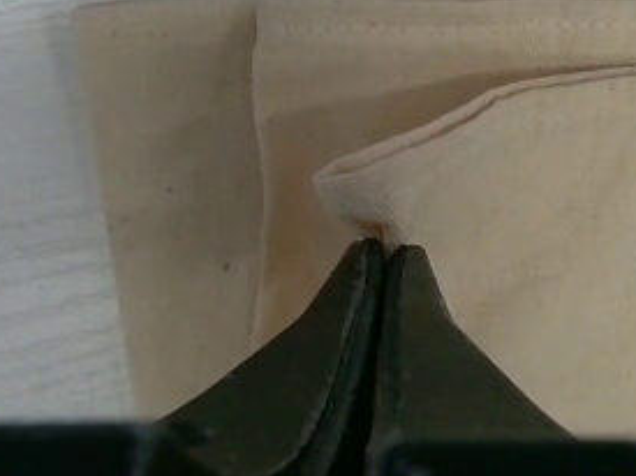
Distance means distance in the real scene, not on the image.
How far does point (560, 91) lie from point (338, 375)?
0.10m

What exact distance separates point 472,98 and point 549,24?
0.067 feet

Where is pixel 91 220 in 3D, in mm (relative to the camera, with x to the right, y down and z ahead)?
(-42, -4, 176)

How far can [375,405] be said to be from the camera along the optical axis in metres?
0.09

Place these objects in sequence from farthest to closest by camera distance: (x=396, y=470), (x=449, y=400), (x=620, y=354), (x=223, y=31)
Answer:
(x=620, y=354)
(x=223, y=31)
(x=449, y=400)
(x=396, y=470)

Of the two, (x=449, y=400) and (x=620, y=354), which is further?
(x=620, y=354)

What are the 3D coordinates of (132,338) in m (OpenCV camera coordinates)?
(-0.036, 0.019, 0.186)

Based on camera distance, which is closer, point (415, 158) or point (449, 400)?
point (449, 400)

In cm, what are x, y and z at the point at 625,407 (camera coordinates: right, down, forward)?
(7.0, 3.9, 20.5)

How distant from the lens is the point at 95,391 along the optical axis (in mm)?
189

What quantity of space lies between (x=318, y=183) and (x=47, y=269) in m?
0.05

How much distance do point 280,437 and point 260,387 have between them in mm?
15

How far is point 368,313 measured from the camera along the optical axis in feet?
0.37

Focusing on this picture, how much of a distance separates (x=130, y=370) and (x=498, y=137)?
8.6 centimetres

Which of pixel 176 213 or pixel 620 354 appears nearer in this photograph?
pixel 176 213

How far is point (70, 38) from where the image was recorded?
163mm

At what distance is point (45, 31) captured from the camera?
16.2 centimetres

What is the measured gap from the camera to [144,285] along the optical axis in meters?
0.18

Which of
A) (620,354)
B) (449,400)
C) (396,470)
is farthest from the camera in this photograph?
(620,354)

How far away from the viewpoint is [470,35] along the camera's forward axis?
0.553 feet

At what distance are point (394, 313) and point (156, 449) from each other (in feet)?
0.25

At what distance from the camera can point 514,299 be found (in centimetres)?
18.9

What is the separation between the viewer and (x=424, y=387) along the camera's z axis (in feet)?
0.29
